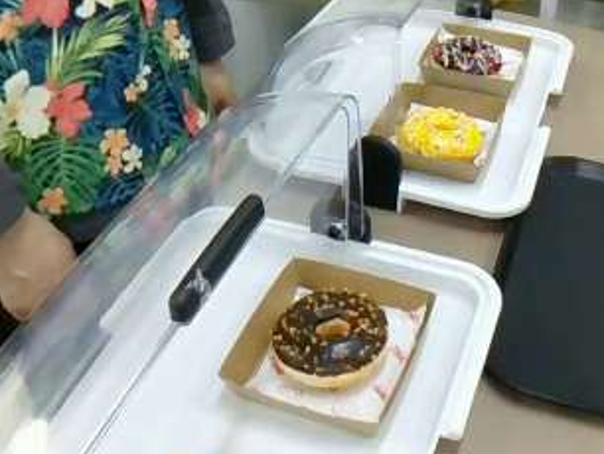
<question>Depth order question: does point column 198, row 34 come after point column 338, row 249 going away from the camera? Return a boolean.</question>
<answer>true</answer>
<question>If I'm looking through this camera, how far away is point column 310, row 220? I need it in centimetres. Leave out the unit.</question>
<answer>63.8</answer>
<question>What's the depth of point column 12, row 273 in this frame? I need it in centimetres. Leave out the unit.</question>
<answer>57.6</answer>
